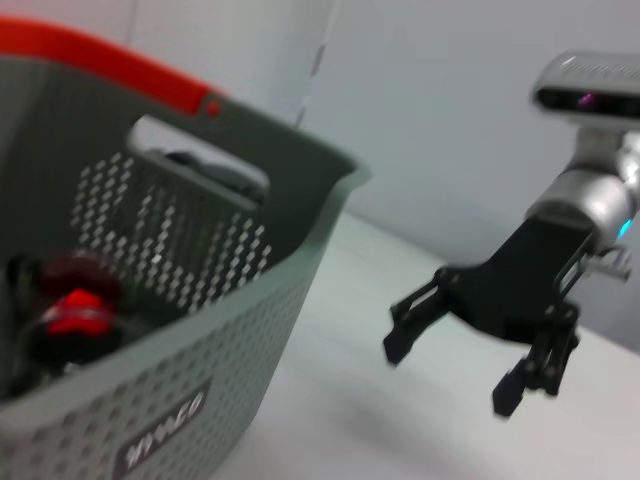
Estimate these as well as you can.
Could you work out the distance between the surface at [265, 142] and the bin wall at pixel [200, 329] in millimetres?
206

Depth estimate for the surface at [265, 142], please. [millimetres]
393

Checking: how far is the surface at [435, 77] from my camera right now in millimetres?
800

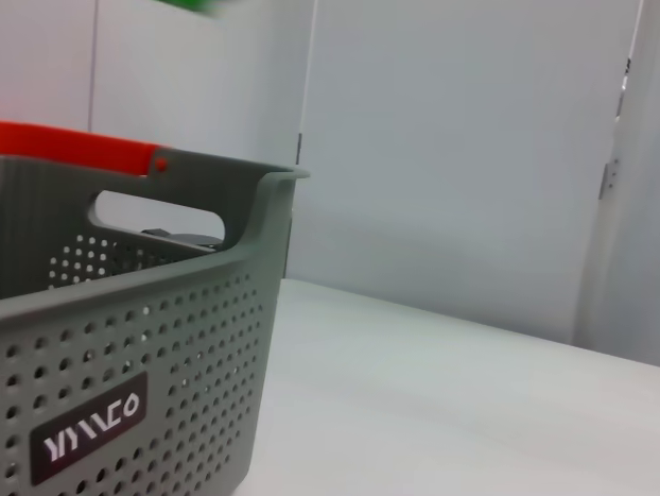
Could you work out the distance between the surface at [398, 237] and the surface at [12, 359] in millimetres?
695

Depth estimate for the surface at [341, 248], please. [millimetres]
897

Checking: how far is the surface at [584, 489] from my camera right now in millimetres?
445

